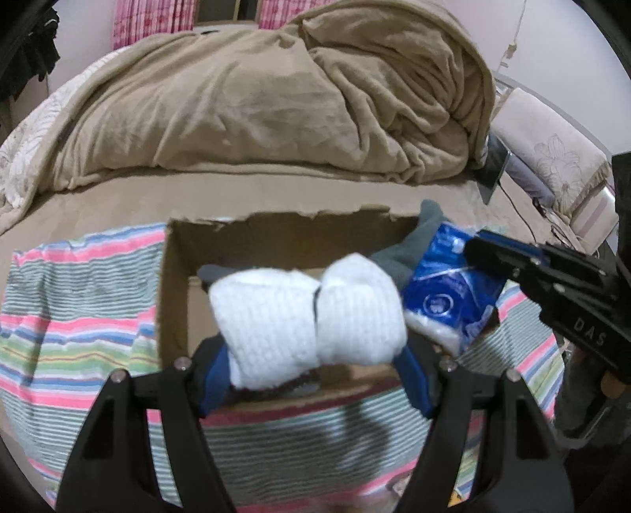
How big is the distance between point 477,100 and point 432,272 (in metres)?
0.482

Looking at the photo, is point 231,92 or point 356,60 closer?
point 231,92

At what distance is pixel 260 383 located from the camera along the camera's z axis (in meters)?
0.085

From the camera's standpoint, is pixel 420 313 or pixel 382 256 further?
pixel 382 256

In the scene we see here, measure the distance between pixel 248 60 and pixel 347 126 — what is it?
0.214 m

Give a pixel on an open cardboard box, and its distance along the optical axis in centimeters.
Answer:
(174, 276), 15.1 centimeters

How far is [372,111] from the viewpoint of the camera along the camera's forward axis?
1.149 ft

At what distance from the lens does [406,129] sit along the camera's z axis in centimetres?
39.4

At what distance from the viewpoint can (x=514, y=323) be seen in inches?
9.70

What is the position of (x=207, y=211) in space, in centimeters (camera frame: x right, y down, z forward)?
(-14.0, -5.8, 29.4)

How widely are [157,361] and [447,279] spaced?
7.49 inches

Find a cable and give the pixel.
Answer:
(518, 213)

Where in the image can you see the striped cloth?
[79,316]

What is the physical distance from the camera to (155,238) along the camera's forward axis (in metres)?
0.200

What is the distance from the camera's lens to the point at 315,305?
0.092 meters

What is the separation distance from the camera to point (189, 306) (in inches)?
7.12

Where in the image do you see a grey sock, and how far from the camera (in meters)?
(410, 245), 0.206 meters

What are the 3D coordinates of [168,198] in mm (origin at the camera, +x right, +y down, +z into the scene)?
(-205, -81, 293)

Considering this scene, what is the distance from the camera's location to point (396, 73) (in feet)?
1.051

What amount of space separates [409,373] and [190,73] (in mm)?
470

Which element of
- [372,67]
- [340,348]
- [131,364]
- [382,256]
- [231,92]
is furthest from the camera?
[372,67]

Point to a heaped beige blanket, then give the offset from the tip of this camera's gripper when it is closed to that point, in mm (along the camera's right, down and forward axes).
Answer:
(276, 99), offset (-55, -265, 171)
